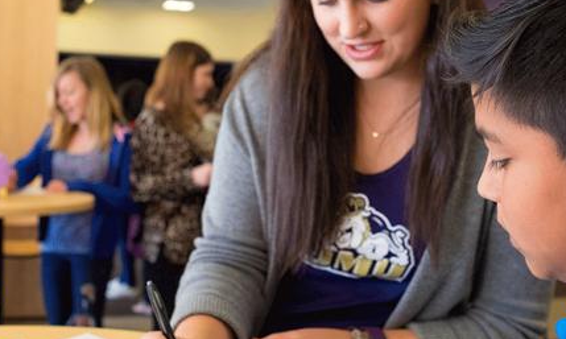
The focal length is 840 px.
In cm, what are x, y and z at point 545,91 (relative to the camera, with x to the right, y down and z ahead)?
(22, -6, 68)

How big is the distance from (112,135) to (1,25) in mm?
1628

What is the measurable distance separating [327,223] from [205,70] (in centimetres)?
268

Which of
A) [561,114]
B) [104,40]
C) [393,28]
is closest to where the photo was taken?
[561,114]

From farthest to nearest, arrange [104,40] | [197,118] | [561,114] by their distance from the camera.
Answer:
[104,40]
[197,118]
[561,114]

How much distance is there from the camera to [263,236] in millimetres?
1294

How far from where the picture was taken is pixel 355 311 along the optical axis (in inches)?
48.4

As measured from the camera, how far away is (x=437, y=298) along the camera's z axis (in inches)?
47.2

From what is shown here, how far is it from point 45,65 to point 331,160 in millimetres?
4036

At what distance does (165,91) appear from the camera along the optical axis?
3.67m

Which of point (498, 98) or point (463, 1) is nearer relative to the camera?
point (498, 98)

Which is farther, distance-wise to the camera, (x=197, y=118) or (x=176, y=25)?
(x=176, y=25)

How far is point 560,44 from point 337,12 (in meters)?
0.56

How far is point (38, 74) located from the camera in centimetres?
496

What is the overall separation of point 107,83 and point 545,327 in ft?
9.67

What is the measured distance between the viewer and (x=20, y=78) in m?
4.93

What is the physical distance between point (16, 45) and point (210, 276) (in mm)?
4106

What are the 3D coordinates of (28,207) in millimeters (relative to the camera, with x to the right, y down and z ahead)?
(-873, 131, 2908)

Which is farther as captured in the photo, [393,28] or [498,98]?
[393,28]

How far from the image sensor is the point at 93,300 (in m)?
3.55

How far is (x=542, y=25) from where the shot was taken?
0.67 metres

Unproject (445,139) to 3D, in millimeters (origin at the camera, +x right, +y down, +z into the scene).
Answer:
(235, -44, 1205)

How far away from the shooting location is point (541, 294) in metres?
1.21
